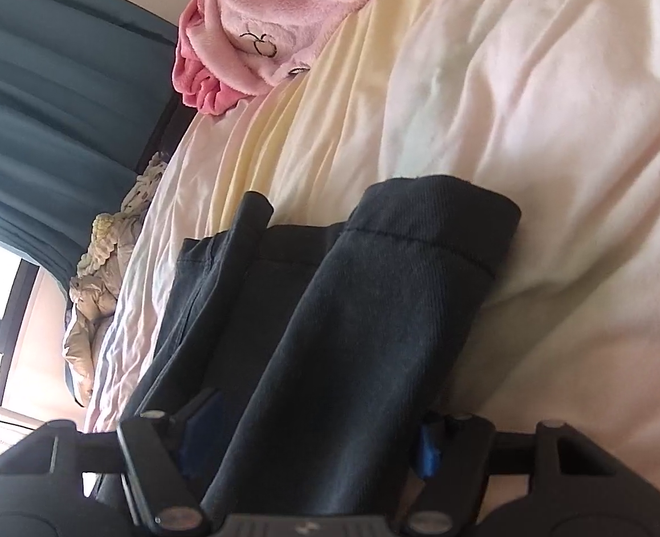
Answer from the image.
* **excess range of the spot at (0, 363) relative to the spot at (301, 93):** 41.6 inches
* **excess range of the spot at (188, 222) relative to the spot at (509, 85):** 13.4 inches
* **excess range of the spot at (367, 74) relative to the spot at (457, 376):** 5.6 inches
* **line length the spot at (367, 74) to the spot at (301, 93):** 4.5 inches
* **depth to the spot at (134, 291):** 22.4 inches
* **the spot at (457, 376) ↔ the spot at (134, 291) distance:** 21.2 inches
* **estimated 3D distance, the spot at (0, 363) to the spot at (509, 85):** 80.7 inches
